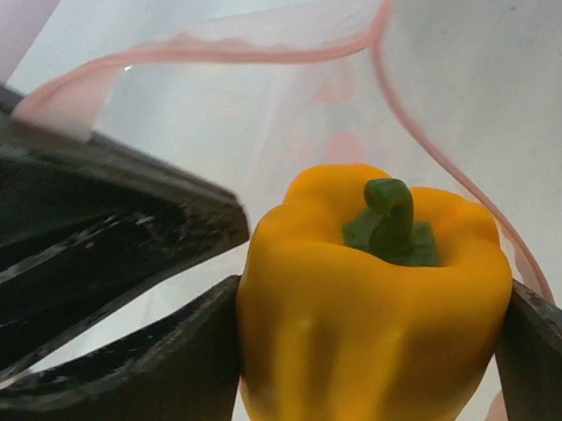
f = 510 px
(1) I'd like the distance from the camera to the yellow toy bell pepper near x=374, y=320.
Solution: 0.103m
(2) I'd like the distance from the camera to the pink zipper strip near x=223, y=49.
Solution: 0.516m
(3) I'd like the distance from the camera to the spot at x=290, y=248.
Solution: 0.111m
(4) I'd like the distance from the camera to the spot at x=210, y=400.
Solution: 0.116m
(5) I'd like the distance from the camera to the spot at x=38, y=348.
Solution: 0.129m
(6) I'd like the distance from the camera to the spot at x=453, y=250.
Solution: 0.117m
